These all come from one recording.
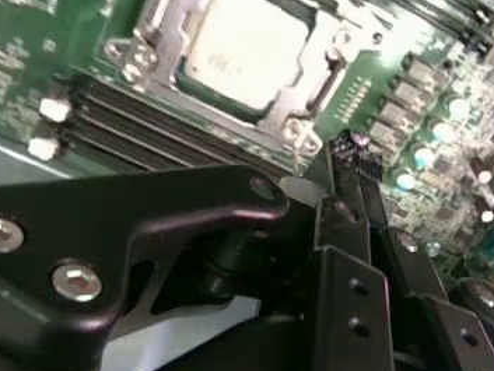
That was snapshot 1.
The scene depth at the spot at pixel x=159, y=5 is 224 mm.
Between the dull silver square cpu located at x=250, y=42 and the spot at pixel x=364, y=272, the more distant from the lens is the dull silver square cpu located at x=250, y=42.
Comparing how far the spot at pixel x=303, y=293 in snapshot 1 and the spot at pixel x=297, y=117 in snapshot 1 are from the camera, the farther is the spot at pixel x=297, y=117 in snapshot 1.
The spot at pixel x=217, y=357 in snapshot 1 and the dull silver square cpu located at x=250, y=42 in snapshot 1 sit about 169 mm from each other.
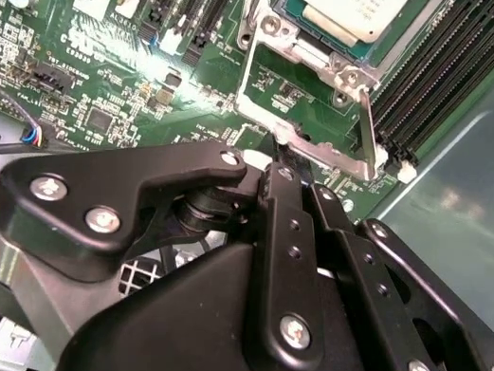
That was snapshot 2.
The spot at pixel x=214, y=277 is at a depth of 77 mm.
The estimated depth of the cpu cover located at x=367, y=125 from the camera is 181 mm.
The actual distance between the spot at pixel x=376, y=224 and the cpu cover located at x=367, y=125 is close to 71 mm.
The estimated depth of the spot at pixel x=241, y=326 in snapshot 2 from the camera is 69 mm.
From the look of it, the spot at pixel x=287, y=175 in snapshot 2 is 127 mm from the camera.
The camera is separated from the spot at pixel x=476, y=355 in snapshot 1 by 85 mm.
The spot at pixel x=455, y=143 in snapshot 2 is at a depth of 195 mm.
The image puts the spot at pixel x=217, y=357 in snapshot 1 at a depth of 77 mm.
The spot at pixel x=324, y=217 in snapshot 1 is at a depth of 115 mm.
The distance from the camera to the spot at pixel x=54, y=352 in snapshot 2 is 66 mm.
